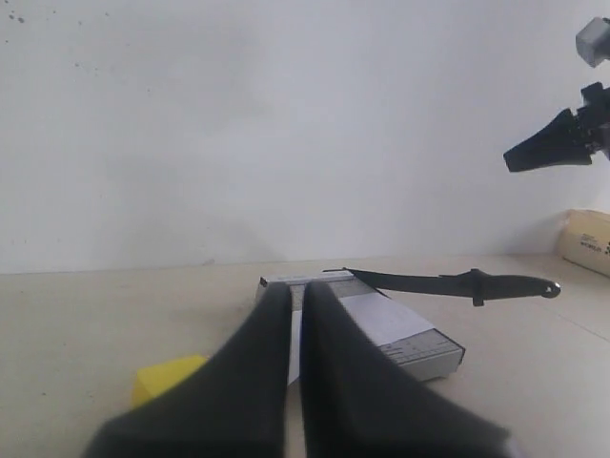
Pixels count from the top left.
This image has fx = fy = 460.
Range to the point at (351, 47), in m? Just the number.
0.756
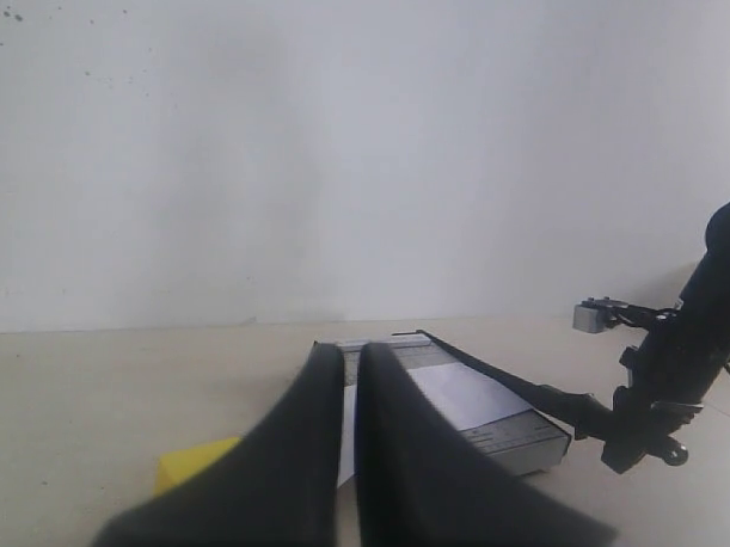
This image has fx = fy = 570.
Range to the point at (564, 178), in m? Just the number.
0.986
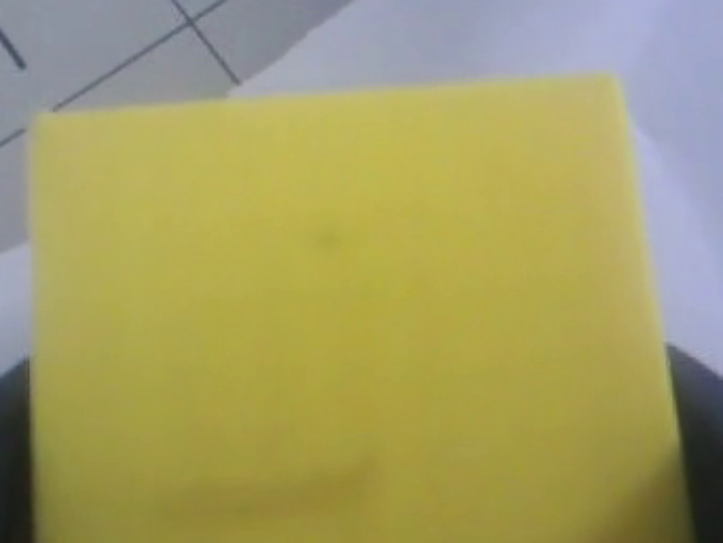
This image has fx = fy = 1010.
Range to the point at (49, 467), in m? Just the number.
0.099
